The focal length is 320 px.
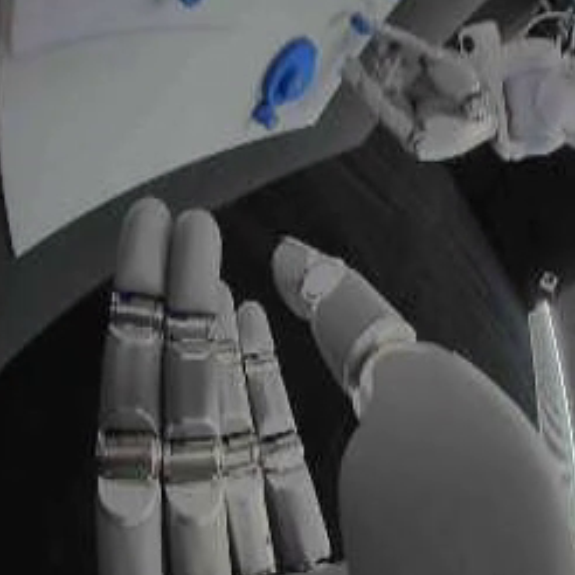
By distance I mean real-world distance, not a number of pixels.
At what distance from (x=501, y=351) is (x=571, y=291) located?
5.115 feet

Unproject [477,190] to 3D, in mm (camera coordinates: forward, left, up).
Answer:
(2548, -1690, 796)

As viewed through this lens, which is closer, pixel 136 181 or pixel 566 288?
pixel 136 181

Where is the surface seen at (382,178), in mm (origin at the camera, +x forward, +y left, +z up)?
(1529, -458, 451)

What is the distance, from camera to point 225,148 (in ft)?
1.045

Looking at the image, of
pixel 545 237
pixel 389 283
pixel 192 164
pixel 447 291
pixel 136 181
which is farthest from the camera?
pixel 545 237

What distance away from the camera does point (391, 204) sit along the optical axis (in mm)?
1479

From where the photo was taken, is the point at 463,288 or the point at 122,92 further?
the point at 463,288

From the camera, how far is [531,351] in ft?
7.524

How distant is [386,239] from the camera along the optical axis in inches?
51.48

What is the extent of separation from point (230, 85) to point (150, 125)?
2.89 inches

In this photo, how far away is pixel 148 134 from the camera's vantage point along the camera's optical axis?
214 millimetres

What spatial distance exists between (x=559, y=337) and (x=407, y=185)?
1.924 m

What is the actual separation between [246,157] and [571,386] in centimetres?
266.4

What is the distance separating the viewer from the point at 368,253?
117.6cm

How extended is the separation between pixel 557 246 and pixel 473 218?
99.1 cm

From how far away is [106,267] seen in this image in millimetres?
285

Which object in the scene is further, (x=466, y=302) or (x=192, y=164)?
(x=466, y=302)

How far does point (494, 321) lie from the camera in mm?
1821

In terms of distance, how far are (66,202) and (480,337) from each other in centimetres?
186.4

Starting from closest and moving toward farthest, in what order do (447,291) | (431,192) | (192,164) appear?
1. (192,164)
2. (447,291)
3. (431,192)

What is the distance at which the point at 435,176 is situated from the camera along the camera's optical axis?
2154 mm

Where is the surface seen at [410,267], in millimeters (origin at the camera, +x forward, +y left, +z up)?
(1337, -538, 85)
